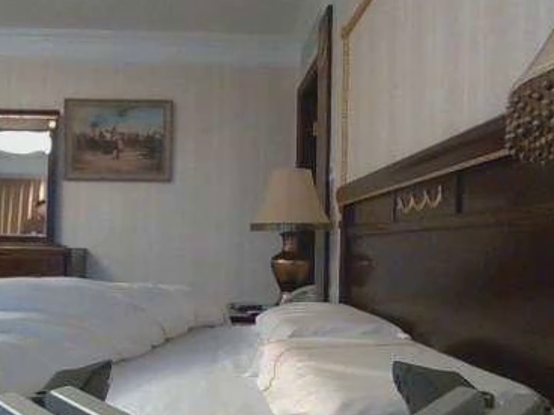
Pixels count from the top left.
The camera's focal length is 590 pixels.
[request] how much further back is the spot at pixel column 328, row 30 compared to the spot at pixel column 517, row 324
A) 2.15 metres
B) 11.45 metres
C) 6.56 metres
D) 3.76 metres
[reply] A
[request] how far away is the spot at pixel column 441, row 101 from the camera in this shot
A) 1.69 metres
B) 1.20 metres
[reply] A
[request] How far does the camera sit from the spot at pixel column 261, row 244?
A) 4.31 metres
B) 6.08 metres
C) 3.06 metres
[reply] A
[request] The spot at pixel column 550, row 220 is how far from the camera?
A) 0.60 metres
B) 1.07 metres
[reply] B
